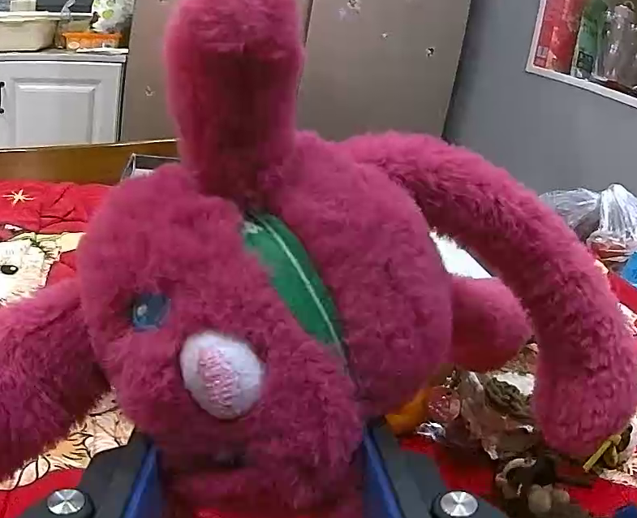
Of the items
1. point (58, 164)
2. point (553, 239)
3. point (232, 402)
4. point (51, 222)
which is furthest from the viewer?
point (58, 164)

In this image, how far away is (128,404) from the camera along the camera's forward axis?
8.9 centimetres

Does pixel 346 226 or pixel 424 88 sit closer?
pixel 346 226

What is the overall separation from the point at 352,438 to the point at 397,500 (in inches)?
0.68

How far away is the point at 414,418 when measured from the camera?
25.2 centimetres

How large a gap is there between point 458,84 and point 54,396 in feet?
5.01

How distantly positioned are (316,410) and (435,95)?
1413 mm

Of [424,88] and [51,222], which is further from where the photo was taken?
[424,88]

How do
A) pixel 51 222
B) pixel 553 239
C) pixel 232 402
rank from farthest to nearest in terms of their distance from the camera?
pixel 51 222
pixel 553 239
pixel 232 402

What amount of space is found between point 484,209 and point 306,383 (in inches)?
2.73

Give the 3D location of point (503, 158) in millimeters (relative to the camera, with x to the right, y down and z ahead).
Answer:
(502, -268, 1260)

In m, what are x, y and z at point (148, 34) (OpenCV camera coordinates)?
(-0.407, -0.561, 1.092)

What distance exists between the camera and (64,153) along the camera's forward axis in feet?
1.90

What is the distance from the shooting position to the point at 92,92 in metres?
1.47

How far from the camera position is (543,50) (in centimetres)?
109.6

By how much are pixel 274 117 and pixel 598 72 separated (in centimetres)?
117.7

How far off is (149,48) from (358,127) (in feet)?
1.96

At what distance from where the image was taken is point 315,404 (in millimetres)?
91

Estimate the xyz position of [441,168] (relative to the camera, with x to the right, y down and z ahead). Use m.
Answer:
(0.032, -0.023, 0.125)

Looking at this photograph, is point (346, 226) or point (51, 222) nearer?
point (346, 226)

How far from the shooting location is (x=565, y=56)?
1048 millimetres

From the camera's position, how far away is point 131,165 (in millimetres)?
458

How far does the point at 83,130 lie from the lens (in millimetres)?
1514
